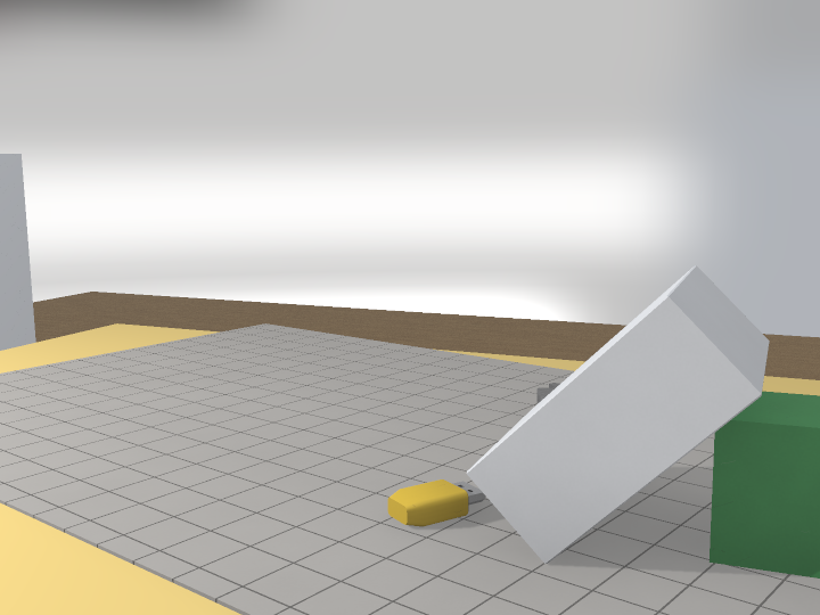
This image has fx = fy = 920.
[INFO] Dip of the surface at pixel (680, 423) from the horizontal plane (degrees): 90
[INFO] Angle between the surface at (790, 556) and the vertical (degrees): 0
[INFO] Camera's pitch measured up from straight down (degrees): 81
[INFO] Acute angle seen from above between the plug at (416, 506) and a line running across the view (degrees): 32
